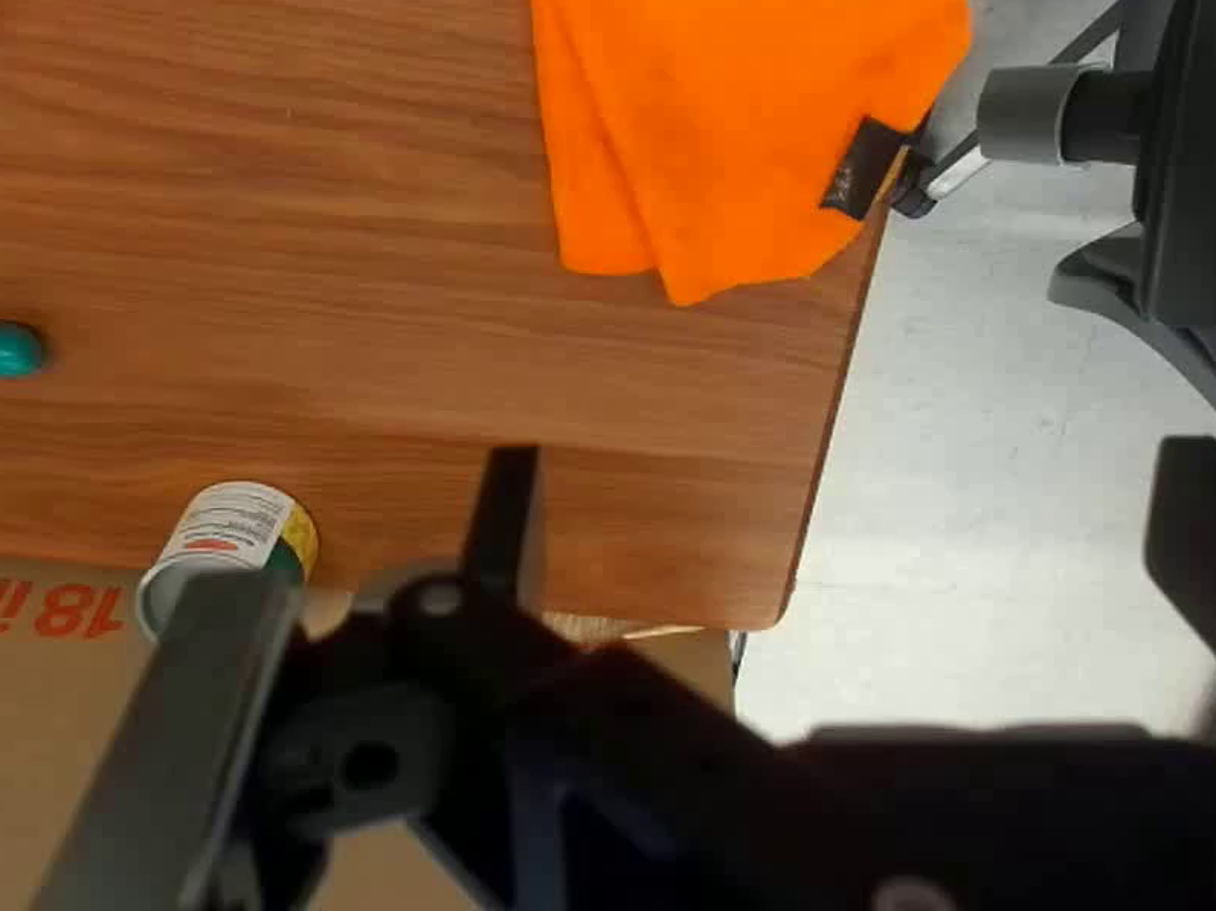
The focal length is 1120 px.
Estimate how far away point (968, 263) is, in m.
1.167
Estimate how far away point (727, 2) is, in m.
0.411
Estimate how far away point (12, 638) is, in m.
0.520
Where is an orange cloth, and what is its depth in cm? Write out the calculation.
Location: (749, 8)
Endpoints: (542, 119), (969, 23)
Size in pixels = √((969 − 542)² + (119 − 23)²) = 438 px
Physical size ≈ 16.5 cm
Distance = focal length × physical size ÷ size in pixels = 1120 × 16.5 ÷ 438 = 42.2 cm
